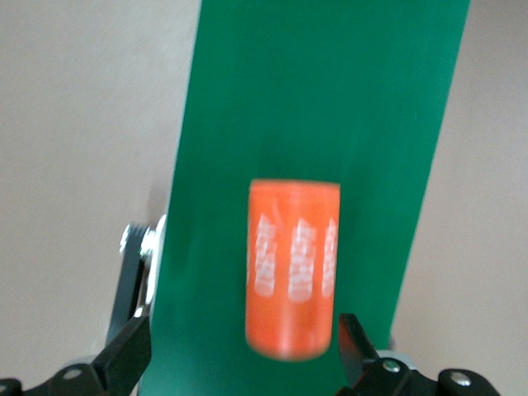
- claw alignment to the orange cylinder @ (294, 214) (centimetres; positive means left and down): -2, -6
